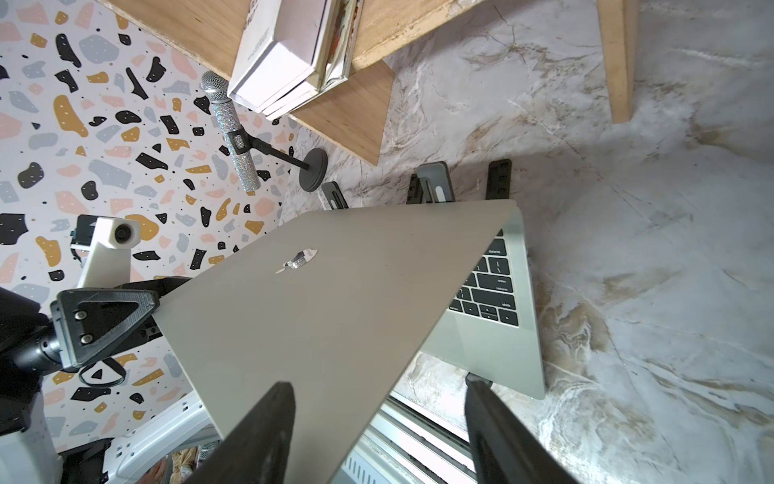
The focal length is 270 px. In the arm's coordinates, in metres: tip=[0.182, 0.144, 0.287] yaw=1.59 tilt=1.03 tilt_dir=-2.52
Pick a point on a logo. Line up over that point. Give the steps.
Logo: pixel (298, 260)
Spot straight below the gripper: (564, 357)
Offset right in the picture ≈ -0.150 m
Offset up in the picture ≈ 0.079 m
Picture right, in the arm's axes = (cos(yaw), sin(yaw)) = (cos(1.59), sin(1.59)) = (-0.019, 1.000)
Picture up, in the arm's axes = (-sin(yaw), cos(yaw)) = (-1.000, -0.019)
Move = offset right * picture right + offset up * picture up = -0.150 * (-0.019, 1.000) + 0.079 * (-1.000, -0.019) = (-0.076, -0.152) m
Goal = tip + move = (0.182, 0.144) + (-0.076, -0.152) = (0.106, -0.008) m
Length of the move = sqrt((-0.076)^2 + (-0.152)^2) = 0.170 m
Lined up before moving (within 0.02 m)? 0.170 >= 0.02, so no
